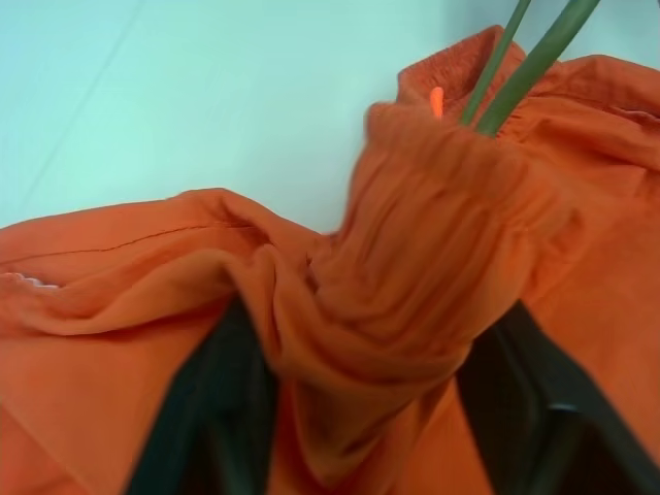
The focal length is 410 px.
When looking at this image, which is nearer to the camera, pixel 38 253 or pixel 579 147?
pixel 38 253

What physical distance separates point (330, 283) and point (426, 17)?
18.5 cm

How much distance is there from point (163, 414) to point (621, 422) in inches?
2.73

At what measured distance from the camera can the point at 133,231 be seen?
111 millimetres

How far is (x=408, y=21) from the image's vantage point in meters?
0.20

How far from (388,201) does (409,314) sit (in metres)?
0.02

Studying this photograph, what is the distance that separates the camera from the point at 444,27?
0.20 meters

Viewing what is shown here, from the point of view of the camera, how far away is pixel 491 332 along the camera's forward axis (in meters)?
0.06

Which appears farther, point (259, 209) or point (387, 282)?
point (259, 209)

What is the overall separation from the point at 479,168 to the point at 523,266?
0.02 meters

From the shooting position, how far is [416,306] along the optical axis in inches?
2.39

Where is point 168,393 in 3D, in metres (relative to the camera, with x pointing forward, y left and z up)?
(0.062, 0.025, -0.022)

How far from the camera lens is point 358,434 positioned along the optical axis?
0.232ft

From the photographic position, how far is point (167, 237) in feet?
0.36

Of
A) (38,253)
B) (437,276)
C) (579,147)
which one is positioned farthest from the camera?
(579,147)

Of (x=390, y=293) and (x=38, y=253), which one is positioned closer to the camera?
(x=390, y=293)

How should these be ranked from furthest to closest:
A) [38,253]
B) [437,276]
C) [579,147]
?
[579,147] > [38,253] > [437,276]

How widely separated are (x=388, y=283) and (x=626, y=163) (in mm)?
143

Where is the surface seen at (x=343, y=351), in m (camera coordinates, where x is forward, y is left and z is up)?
(0.063, -0.002, -0.016)

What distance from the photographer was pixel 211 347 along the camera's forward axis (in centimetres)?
6.2

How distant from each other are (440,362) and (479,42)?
0.16 m

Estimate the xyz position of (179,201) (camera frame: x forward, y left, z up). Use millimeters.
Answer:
(123, 46, 15)

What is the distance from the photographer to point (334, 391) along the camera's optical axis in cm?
6.4
